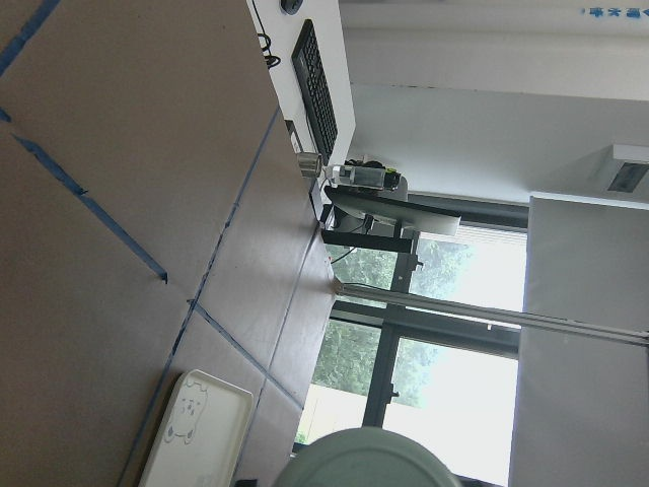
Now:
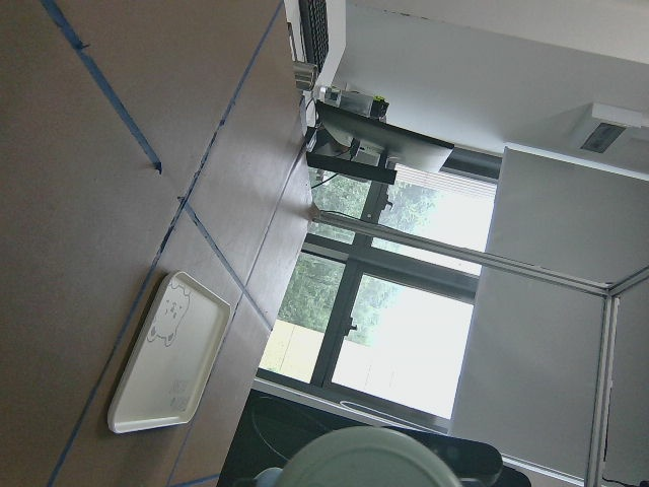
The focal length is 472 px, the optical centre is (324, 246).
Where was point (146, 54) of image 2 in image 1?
[144, 183]
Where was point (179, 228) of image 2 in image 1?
[191, 328]
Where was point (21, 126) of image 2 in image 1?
[28, 270]
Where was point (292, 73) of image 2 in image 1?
[297, 165]
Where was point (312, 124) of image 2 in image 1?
[328, 201]
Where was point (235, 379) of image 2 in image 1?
[266, 466]
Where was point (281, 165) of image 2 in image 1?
[295, 250]
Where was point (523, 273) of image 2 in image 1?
[557, 330]
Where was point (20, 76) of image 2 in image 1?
[26, 229]
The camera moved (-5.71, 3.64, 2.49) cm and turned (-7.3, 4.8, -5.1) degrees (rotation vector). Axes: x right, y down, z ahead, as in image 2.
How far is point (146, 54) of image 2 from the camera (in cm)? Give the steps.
In image 1: (144, 183)
Lens distortion: small
Without the rotation = (144, 183) rotated by (7.3, -4.8, 5.1) degrees = (101, 98)
Disparity in x = 101 - 146 = -45 px
Pixels from centre = 101 - 324 = -223 px
Depth = (focal length · move right - pixels from centre · move ahead) / disparity = (472 · (-5.71) - (-223) · 2.49) / (-45) = (-2695.12 - (-555.27)) / (-45) = -2139.85 / (-45) = 47.6 cm
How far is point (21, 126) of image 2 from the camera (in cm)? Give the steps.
In image 1: (28, 270)
Lens distortion: small
Without the rotation = (28, 270) rotated by (7.3, -4.8, 5.1) degrees = (-30, 179)
Disparity in y = 179 - 126 = 53 px
Pixels from centre = 179 - 246 = -67 px
Depth = (focal length · move down - pixels from centre · move ahead) / disparity = (472 · 3.64 - (-67) · 2.49) / 53 = (1718.08 - (-166.83)) / 53 = 1884.91 / 53 = 35.6 cm
